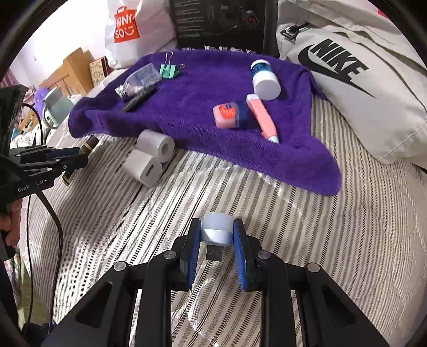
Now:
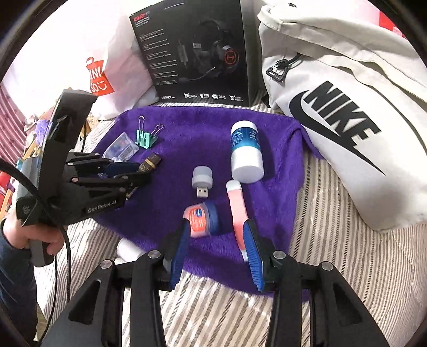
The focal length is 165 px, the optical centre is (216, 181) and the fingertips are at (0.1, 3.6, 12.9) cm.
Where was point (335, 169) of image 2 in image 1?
[336, 102]
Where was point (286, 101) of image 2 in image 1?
[296, 53]
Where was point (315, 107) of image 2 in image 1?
[319, 55]
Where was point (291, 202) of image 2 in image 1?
[304, 114]
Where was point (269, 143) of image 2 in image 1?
[282, 79]
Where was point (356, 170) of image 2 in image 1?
[352, 98]
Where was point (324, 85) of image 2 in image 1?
[326, 41]
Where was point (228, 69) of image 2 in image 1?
[248, 28]
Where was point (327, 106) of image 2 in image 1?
[328, 54]
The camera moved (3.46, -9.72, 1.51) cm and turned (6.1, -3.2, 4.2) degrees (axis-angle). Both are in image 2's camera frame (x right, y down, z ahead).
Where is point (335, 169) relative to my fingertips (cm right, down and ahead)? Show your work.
Match in image 1: (336, 102)
Lens distortion: too large to triangulate
Estimated depth ≈ 16.3 cm
Right of the camera ≈ 14.6 cm
Down from the camera ≈ -1.5 cm
Offset = (right, down, depth) − fingertips = (14.6, -1.5, 16.3) − (0.1, 3.6, 12.9) = (14.5, -5.1, 3.4) cm
Between the fingers? no
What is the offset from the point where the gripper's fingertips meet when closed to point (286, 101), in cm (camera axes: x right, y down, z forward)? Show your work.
Match in image 1: (296, 53)
Lens distortion: too large to triangulate
Estimated depth ≈ 19.4 cm
Right of the camera ≈ 9.7 cm
Down from the camera ≈ -11.1 cm
Offset = (right, down, depth) − fingertips = (9.7, -11.1, 19.4) − (0.1, 3.6, 12.9) = (9.6, -14.7, 6.5) cm
Between the fingers? no
